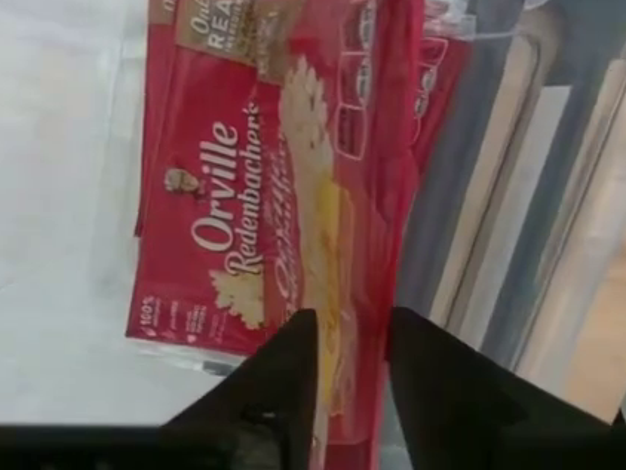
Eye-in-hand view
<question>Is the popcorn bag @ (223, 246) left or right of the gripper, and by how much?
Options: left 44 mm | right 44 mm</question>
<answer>left 44 mm</answer>
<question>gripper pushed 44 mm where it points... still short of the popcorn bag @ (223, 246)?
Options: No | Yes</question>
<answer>Yes</answer>
